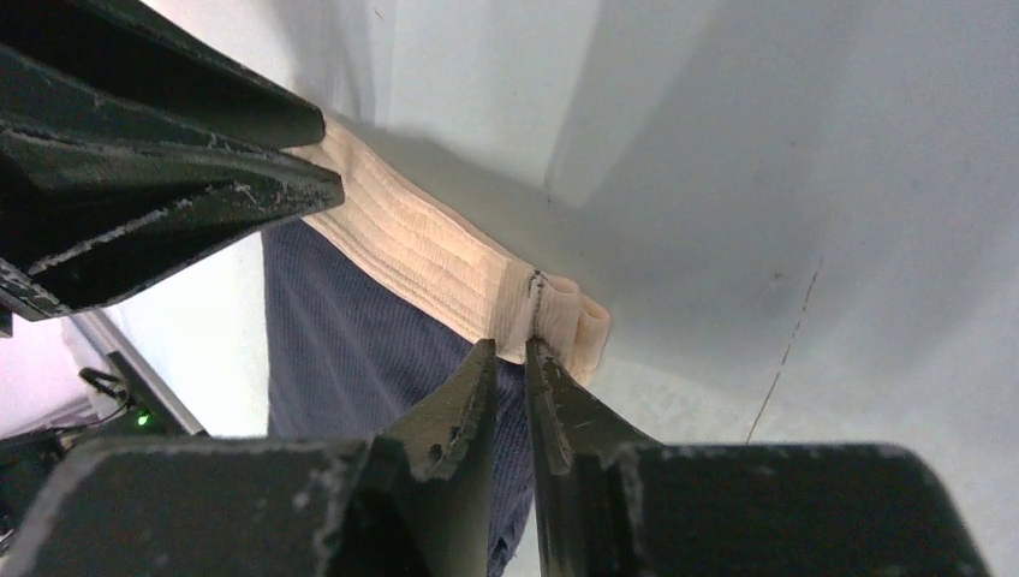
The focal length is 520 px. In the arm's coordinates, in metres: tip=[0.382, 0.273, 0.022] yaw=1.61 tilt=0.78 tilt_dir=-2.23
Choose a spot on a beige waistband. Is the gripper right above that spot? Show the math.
Beige waistband: pixel (409, 241)
Going straight down, the gripper lands at: (531, 337)
Error right in the picture: about -0.040 m
Error up in the picture: about 0.025 m
Picture right, in the arm's axes = (cos(yaw), sin(yaw)) = (cos(1.61), sin(1.61)) = (-0.039, 0.999)
Picture up, in the arm's axes = (-sin(yaw), cos(yaw)) = (-0.999, -0.039)
Move = error right * picture right + error up * picture up = -0.040 * (-0.039, 0.999) + 0.025 * (-0.999, -0.039) = (-0.023, -0.041) m
New position = tip + move = (0.382, 0.273) + (-0.023, -0.041) = (0.359, 0.232) m
Distance to move = sqrt((-0.023)^2 + (-0.041)^2) = 0.047 m
Lined up (within 0.02 m)? 0.047 >= 0.02, so no
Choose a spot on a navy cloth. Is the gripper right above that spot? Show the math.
Navy cloth: pixel (362, 354)
Going straight down, the gripper lands at: (531, 337)
Error right in the picture: about -0.072 m
Error up in the picture: about -0.027 m
Picture right, in the arm's axes = (cos(yaw), sin(yaw)) = (cos(1.61), sin(1.61)) = (-0.039, 0.999)
Picture up, in the arm's axes = (-sin(yaw), cos(yaw)) = (-0.999, -0.039)
Move = error right * picture right + error up * picture up = -0.072 * (-0.039, 0.999) + (-0.027) * (-0.999, -0.039) = (0.030, -0.071) m
New position = tip + move = (0.382, 0.273) + (0.030, -0.071) = (0.412, 0.202) m
Distance to move = sqrt(0.030^2 + (-0.071)^2) = 0.077 m
Lined up (within 0.02 m)? 0.077 >= 0.02, so no
